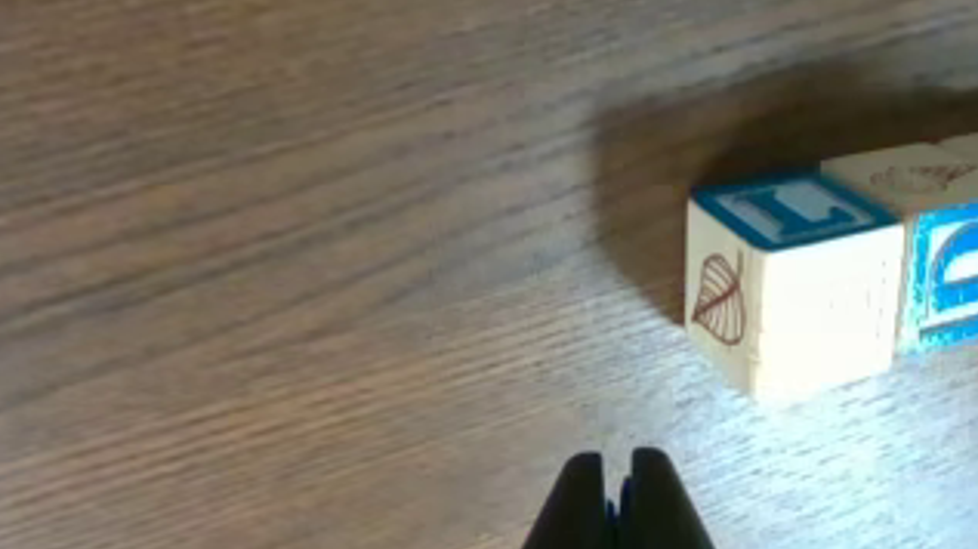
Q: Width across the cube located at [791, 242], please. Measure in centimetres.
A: roughly 4.0 cm
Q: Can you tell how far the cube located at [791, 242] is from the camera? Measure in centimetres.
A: roughly 17.3 cm
